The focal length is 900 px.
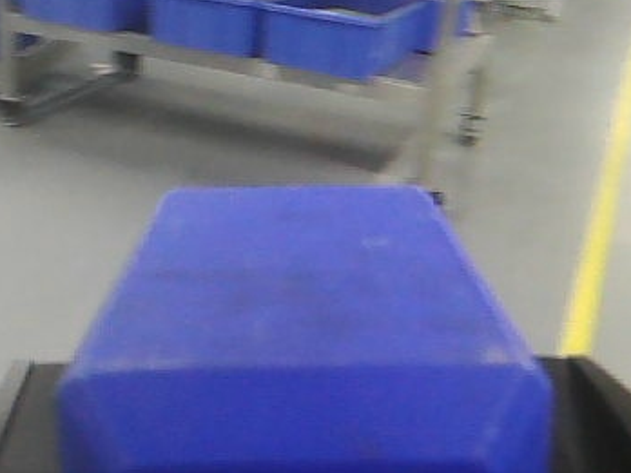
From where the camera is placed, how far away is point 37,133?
2.80m

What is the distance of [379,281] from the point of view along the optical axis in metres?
0.09

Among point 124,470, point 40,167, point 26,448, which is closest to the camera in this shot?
point 124,470

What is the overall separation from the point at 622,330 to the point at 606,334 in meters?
0.04

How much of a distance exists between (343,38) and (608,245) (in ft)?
2.97

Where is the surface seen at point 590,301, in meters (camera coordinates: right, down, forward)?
(0.648, 0.152, 2.148)

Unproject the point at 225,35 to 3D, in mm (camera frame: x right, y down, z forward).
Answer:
(-234, -527, 2299)

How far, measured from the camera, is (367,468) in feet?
0.24

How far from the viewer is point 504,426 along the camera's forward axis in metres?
0.07

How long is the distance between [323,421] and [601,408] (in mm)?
41

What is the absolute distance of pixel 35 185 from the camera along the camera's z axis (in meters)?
2.49

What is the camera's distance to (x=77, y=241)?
2.26 metres

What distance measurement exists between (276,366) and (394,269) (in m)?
0.02

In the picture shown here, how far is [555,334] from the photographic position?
2017 millimetres

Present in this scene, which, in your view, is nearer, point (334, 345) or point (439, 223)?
point (334, 345)

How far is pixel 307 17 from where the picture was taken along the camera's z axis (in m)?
2.15

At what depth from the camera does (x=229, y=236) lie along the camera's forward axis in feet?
0.34

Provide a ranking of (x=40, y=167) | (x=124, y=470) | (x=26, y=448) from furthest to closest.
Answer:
1. (x=40, y=167)
2. (x=26, y=448)
3. (x=124, y=470)

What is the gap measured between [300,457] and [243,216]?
0.144 feet

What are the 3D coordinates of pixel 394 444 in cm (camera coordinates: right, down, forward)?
(0.6, 1.6, 7.3)

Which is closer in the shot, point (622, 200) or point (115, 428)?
point (115, 428)

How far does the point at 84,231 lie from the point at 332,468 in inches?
91.59

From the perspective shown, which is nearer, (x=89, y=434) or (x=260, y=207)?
(x=89, y=434)
